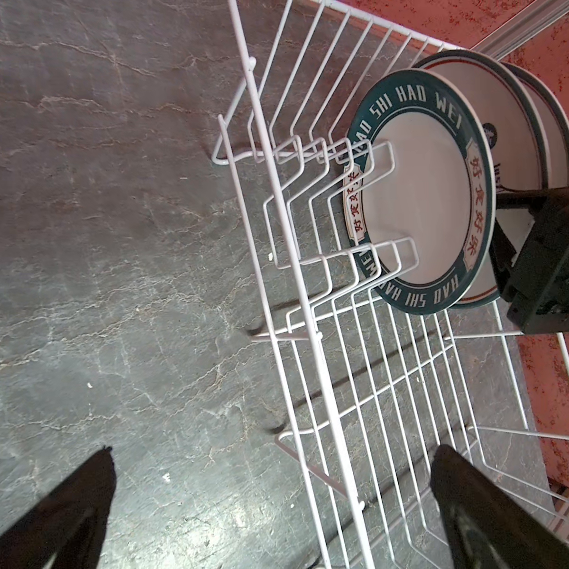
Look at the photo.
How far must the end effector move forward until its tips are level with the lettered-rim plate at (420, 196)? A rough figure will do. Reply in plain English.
For the fingertips to be even with the lettered-rim plate at (420, 196), the arm must advance 0.19 metres.
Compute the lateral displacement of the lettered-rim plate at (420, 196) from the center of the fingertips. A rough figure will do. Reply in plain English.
The left/right gap between the gripper fingers and the lettered-rim plate at (420, 196) measures 0.12 metres right.
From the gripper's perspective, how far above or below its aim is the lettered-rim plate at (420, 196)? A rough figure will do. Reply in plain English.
In the wrist view, the vertical jog that puts the tool tip in line with the lettered-rim plate at (420, 196) is 0.03 metres up.
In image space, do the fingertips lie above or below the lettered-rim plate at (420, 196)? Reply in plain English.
In the camera image, the fingertips are below the lettered-rim plate at (420, 196).
